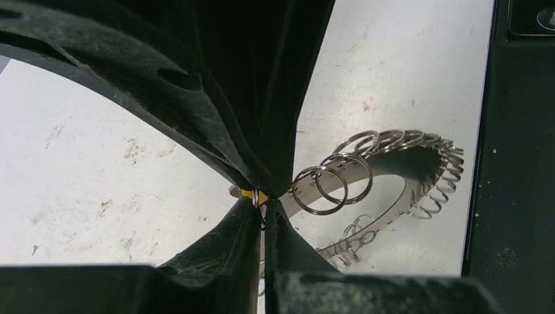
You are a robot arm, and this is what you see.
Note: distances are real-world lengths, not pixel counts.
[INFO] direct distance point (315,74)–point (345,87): 4 cm.
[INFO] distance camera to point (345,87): 36 cm.
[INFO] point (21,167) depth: 46 cm.
